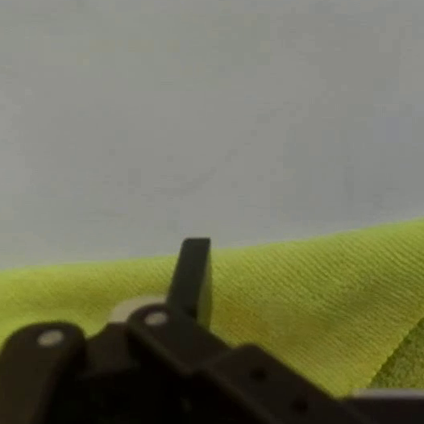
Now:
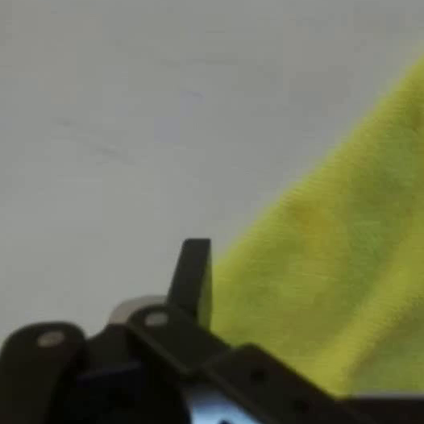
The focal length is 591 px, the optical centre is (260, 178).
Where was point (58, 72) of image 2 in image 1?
out of view
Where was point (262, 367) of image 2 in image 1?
on the gripper
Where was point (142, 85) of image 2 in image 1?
out of view
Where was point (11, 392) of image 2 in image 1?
on the gripper
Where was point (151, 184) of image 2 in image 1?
out of view
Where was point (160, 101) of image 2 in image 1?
out of view
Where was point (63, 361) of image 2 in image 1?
on the gripper
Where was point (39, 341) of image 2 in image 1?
on the gripper
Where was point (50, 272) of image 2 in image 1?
out of view
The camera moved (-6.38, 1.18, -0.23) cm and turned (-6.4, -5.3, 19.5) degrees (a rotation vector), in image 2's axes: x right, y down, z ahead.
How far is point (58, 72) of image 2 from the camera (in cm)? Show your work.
Same point in image 1: out of view, so can't triangulate
Depth ≈ 23.6 cm
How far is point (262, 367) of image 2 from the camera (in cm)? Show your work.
Same point in image 1: it moves with the camera, so can't triangulate
Depth ≈ 9.3 cm
